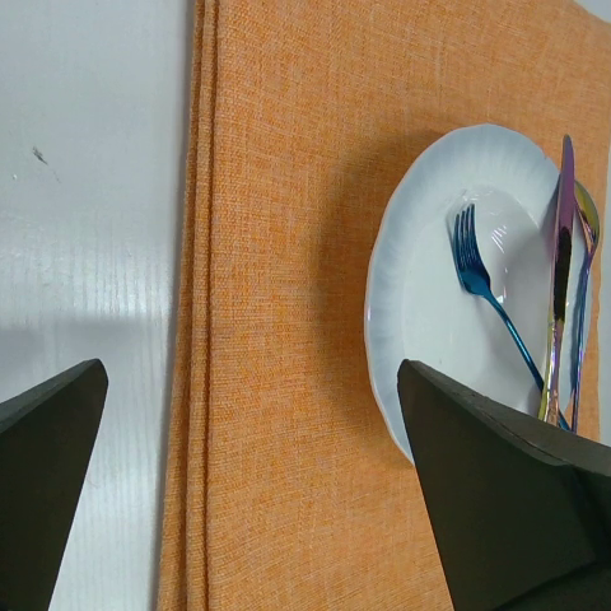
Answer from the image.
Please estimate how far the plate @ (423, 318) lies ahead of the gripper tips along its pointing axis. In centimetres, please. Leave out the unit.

10.8

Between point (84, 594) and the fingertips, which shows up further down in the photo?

point (84, 594)

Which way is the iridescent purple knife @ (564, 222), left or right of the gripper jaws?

right

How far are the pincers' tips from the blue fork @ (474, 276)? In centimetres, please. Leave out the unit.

22.5

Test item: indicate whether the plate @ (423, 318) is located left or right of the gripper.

right

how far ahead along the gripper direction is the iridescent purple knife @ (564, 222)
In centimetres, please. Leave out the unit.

16.2

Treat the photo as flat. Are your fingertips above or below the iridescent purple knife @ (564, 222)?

below

